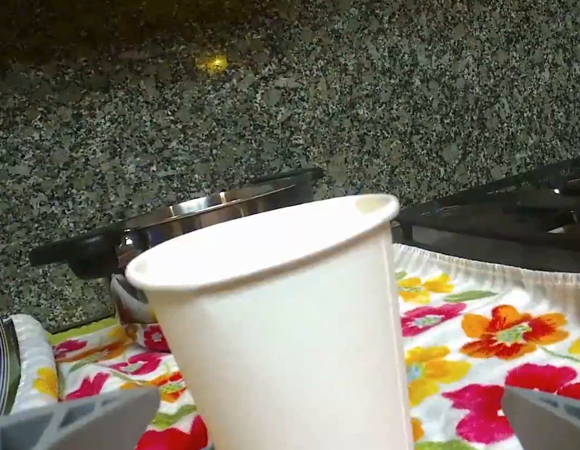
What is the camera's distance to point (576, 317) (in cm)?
28.2

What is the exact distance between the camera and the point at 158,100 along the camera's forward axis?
24.13 inches

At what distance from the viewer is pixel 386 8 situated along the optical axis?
2.244 feet

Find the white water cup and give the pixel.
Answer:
(288, 382)

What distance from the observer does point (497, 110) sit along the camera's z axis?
741mm

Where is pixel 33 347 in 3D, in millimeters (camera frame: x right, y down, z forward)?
(-203, 95, 407)

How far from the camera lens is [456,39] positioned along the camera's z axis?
0.715 meters

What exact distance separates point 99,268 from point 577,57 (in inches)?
30.32

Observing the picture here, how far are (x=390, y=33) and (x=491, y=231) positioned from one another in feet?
1.178

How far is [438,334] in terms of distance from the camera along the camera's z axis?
1.043 feet

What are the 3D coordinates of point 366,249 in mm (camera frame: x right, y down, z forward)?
(20, 6, 137)

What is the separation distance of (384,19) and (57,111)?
1.378ft

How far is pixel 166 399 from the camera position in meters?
0.322

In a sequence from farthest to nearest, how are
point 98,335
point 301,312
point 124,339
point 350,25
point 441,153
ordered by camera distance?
point 441,153, point 350,25, point 98,335, point 124,339, point 301,312

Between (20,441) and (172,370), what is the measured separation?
0.955 feet

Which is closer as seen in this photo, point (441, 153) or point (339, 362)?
point (339, 362)

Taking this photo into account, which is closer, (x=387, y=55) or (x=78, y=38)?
(x=78, y=38)

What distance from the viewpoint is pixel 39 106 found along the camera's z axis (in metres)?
0.579
